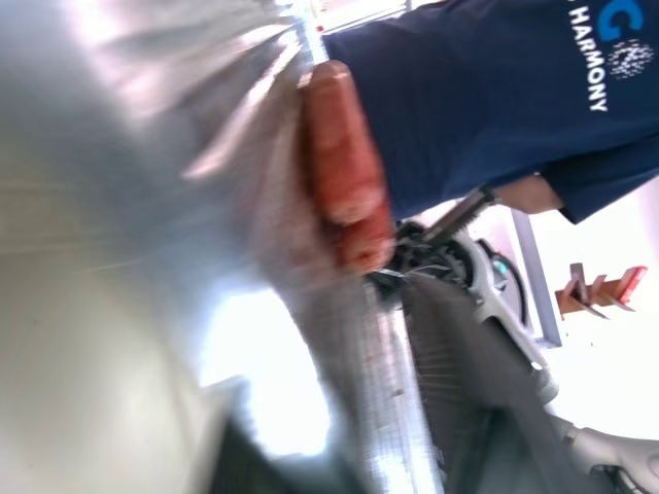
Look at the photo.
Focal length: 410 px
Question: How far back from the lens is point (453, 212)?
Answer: 23.1 centimetres

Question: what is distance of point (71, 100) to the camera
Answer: 7.7 centimetres

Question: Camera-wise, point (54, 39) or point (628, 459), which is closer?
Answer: point (54, 39)

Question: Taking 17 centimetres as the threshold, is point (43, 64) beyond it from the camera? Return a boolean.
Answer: false

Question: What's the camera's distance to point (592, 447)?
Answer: 32.9 centimetres

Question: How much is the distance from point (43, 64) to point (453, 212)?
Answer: 20.2 centimetres

